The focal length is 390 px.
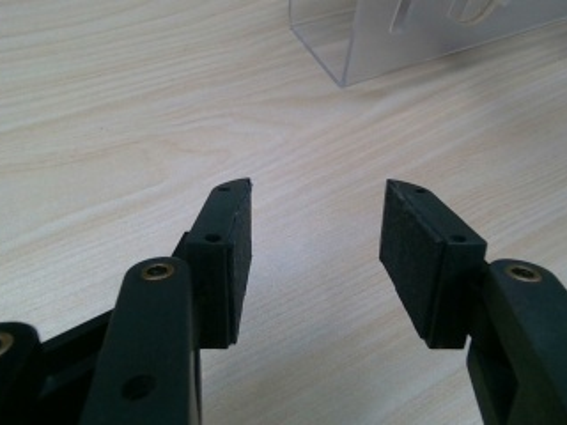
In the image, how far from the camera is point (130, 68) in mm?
214

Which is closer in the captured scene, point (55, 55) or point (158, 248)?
point (158, 248)

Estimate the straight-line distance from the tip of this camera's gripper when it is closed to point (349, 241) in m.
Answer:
0.055

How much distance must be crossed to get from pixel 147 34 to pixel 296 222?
6.09 inches

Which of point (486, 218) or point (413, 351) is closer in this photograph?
point (413, 351)

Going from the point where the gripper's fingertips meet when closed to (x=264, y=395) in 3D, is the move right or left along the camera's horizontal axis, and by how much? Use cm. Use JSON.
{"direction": "left", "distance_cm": 1.9}

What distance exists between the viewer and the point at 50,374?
0.211 feet

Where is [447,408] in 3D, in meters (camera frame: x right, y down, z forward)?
(0.057, 0.068, 0.131)

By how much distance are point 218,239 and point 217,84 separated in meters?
0.152

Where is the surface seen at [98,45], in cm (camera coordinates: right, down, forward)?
(-10.7, -9.7, 22.4)

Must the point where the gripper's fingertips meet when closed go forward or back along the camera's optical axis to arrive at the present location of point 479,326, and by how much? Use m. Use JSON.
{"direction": "back", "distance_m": 0.037}

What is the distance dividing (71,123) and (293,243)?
4.97 inches

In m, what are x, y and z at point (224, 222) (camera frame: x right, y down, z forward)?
(-0.013, 0.002, 0.086)

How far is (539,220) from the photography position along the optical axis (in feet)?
0.571

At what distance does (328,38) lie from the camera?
0.235 meters

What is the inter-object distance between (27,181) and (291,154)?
0.390 feet

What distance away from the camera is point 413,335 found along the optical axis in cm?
14.3

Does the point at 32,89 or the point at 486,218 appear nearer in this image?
the point at 486,218

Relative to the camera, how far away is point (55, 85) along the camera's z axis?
205 millimetres

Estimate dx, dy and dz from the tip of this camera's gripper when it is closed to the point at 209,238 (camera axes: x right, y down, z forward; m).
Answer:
(-0.028, 0.003, -0.031)

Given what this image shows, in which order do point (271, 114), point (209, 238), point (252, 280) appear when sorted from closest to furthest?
point (209, 238) → point (252, 280) → point (271, 114)

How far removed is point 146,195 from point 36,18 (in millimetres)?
155

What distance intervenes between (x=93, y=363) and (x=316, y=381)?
87 mm

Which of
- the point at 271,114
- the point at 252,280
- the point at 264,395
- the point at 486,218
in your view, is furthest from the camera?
the point at 271,114

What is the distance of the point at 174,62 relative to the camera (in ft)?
0.716

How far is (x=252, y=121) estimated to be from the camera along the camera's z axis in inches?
7.76

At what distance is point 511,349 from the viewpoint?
0.197 ft
